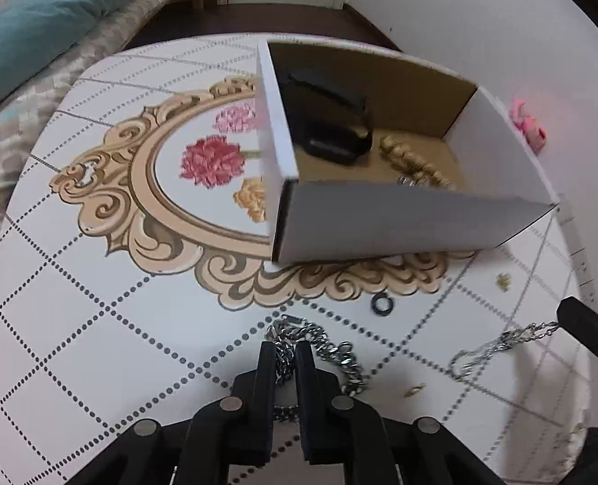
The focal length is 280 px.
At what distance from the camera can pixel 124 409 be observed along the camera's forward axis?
104mm

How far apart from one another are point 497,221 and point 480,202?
40mm

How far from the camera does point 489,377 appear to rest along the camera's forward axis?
140 millimetres

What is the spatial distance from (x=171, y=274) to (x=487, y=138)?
0.25m

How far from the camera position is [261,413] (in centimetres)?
6.9

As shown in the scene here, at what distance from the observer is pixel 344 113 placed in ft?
0.64

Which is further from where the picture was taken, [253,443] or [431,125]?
[431,125]

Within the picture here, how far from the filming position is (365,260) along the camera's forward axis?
162mm

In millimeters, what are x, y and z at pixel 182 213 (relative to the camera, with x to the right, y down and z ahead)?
(-70, -19, 158)

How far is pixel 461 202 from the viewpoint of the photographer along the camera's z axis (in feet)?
0.37

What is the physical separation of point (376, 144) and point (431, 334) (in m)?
0.14

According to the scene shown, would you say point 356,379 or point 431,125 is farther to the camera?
point 431,125

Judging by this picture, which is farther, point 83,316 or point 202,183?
point 202,183

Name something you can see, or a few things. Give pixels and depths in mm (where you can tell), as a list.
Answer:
- desk [108,313]: 124 mm
- open white cardboard box [395,227]: 129 mm
- heavy silver chain bracelet [345,363]
- small black ring [381,304]
- thin silver chain [495,345]

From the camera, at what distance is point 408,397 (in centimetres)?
12.9

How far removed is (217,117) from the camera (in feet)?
0.65

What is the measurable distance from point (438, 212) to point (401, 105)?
0.12 m

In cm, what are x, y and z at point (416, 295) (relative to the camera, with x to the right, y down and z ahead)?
(7.2, 3.1, 15.7)
